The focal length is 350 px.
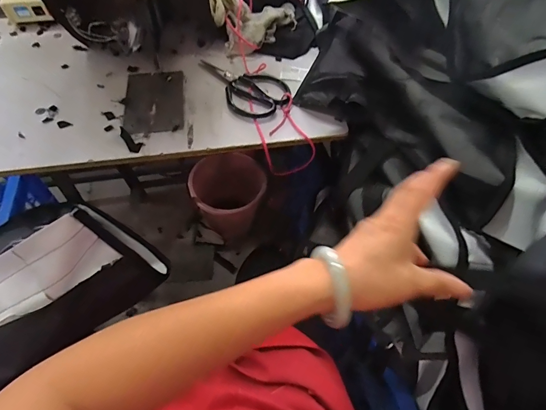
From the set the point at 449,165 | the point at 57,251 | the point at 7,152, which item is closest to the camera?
the point at 449,165

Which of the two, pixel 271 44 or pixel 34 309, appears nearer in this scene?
pixel 34 309

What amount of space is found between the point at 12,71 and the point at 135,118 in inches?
9.53

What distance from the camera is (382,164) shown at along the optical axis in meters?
0.501

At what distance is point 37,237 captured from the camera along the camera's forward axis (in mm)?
371

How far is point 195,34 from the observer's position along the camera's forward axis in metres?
0.654

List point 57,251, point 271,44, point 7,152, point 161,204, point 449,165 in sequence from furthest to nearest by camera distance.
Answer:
point 161,204 → point 271,44 → point 7,152 → point 57,251 → point 449,165

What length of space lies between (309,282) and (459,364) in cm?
24.9

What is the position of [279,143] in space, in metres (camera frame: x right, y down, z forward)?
(0.010, -0.096, 0.543)

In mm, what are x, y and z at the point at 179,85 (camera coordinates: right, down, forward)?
(-159, -204, 596)

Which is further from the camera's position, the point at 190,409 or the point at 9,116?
the point at 9,116

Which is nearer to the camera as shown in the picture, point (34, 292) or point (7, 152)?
point (34, 292)

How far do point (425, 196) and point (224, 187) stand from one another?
87.1cm

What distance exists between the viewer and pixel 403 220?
30.3 cm

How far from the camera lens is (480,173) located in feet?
1.387

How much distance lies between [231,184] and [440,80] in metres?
0.725

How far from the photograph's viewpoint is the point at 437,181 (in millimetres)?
312

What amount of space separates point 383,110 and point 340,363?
1.706 feet

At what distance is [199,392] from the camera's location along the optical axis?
16.35 inches

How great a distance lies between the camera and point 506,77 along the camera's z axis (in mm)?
424

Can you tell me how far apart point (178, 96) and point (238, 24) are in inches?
7.01

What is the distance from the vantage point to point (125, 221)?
3.749ft

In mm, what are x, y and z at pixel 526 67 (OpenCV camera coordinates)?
(294, -159, 406)
